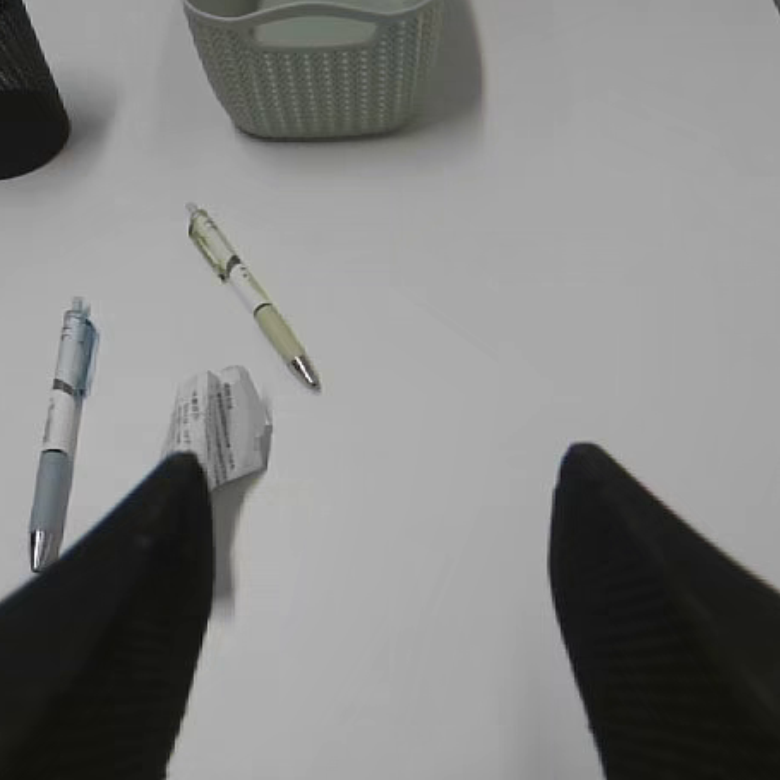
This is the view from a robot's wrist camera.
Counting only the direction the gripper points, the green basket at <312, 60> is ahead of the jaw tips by 0.376m.
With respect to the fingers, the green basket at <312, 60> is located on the left.
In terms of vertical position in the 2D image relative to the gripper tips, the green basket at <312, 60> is further up.
